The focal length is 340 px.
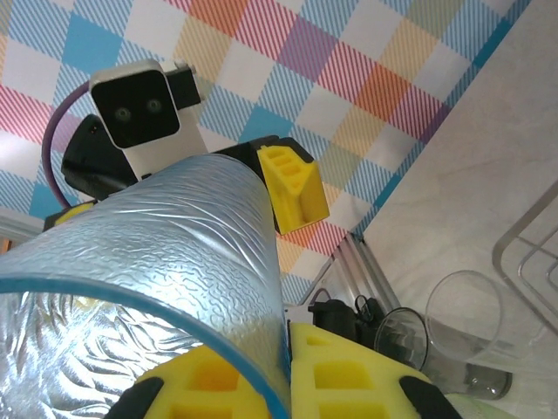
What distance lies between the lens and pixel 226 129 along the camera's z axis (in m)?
0.69

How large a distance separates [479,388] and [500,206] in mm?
247

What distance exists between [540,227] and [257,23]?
540 millimetres

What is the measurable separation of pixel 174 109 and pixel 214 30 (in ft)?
1.57

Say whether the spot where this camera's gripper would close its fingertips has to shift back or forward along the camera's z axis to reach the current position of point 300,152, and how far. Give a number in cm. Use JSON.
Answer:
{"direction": "forward", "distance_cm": 11.0}

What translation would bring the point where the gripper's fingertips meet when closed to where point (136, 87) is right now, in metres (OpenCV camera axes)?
(-0.080, -0.105, 0.100)

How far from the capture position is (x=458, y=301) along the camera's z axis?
1.084 feet

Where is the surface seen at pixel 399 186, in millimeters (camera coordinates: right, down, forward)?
(263, -51, 720)

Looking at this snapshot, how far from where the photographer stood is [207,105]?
66.7cm

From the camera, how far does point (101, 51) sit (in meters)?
0.61

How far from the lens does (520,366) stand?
0.38 metres

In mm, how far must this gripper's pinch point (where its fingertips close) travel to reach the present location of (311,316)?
477

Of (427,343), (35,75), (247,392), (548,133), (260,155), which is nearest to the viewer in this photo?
(247,392)

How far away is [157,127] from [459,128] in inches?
23.06

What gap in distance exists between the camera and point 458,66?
67.7 centimetres

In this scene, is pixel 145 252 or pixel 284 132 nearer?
pixel 145 252

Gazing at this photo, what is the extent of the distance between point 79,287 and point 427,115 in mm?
780

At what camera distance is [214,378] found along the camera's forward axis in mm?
71

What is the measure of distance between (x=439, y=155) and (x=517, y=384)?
39.7 centimetres

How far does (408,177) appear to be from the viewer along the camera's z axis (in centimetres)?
70.2

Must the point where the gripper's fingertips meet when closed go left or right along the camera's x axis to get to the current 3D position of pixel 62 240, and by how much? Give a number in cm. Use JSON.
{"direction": "left", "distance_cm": 4.6}

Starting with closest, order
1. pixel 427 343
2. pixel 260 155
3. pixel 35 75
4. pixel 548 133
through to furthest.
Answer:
1. pixel 260 155
2. pixel 427 343
3. pixel 548 133
4. pixel 35 75

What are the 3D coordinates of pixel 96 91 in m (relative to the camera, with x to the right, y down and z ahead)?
(-0.098, -0.066, 0.187)

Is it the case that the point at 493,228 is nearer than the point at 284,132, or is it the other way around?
the point at 493,228

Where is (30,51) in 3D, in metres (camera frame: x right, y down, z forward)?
(-0.430, -0.279, 0.597)

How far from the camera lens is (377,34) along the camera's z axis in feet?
2.08

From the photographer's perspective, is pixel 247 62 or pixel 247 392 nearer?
pixel 247 392
